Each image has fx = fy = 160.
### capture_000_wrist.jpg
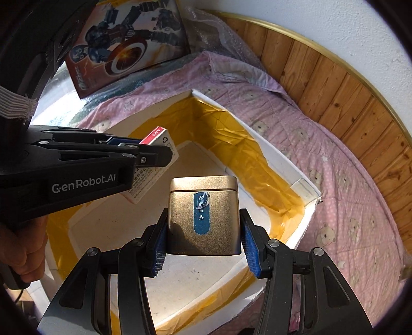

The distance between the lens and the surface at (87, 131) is 10.5 cm.
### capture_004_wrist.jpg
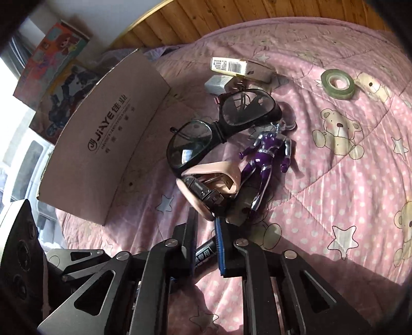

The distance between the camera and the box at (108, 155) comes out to 21.1 cm.
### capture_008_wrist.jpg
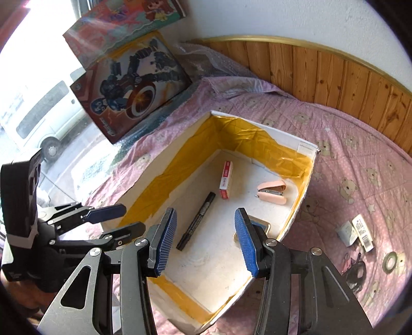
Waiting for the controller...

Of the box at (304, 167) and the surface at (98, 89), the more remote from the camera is the surface at (98, 89).
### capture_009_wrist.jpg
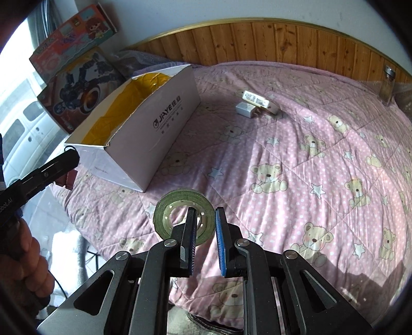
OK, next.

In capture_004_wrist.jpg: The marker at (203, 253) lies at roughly 11.2 cm from the camera.
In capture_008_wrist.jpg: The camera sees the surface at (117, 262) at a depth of 6.3 cm.
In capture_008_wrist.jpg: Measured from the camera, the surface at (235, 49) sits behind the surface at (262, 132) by 22.9 cm.
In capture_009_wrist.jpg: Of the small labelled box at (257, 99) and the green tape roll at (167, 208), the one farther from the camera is the small labelled box.
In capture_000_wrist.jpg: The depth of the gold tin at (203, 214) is 9.3 cm.
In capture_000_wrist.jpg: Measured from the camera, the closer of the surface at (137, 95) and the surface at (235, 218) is the surface at (235, 218).
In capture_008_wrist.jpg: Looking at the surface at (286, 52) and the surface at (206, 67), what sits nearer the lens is the surface at (286, 52).
